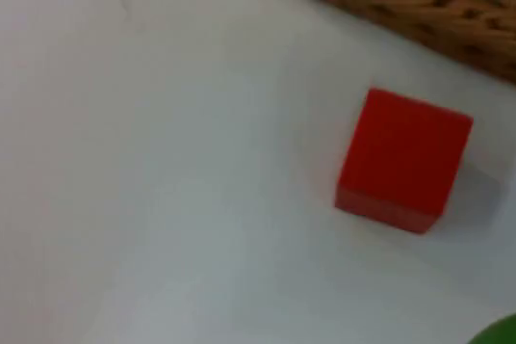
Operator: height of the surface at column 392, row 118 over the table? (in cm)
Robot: About 4.9 cm
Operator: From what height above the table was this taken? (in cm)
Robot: About 30.2 cm
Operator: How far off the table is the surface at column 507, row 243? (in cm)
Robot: About 0.0 cm
